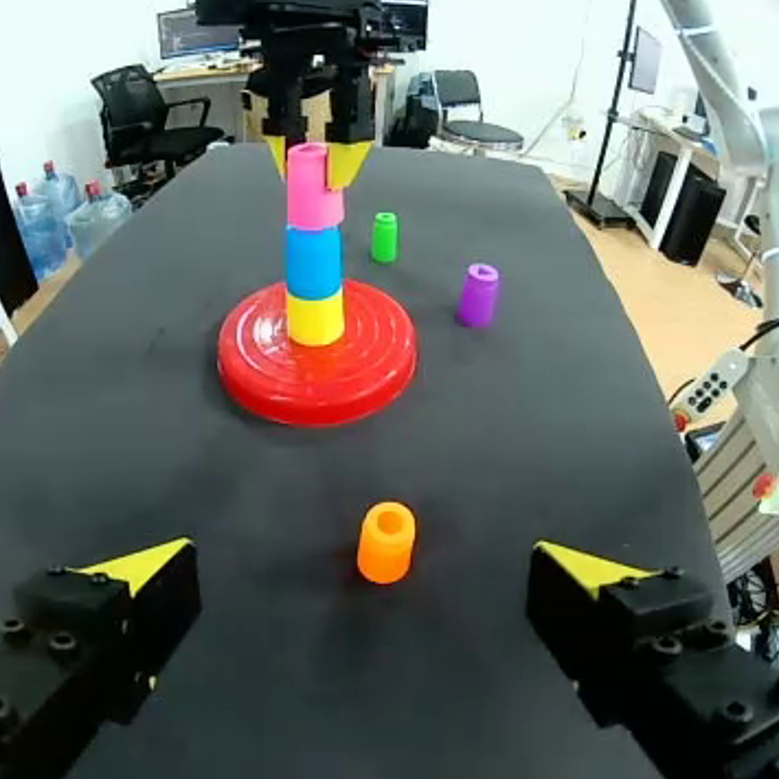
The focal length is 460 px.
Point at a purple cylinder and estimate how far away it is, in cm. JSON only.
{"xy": [477, 295], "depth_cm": 42.2}
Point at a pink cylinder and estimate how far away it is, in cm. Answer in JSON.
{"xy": [308, 187], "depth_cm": 28.8}
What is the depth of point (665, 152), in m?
1.827
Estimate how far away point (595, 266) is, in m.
0.547
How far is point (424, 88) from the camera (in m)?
2.086
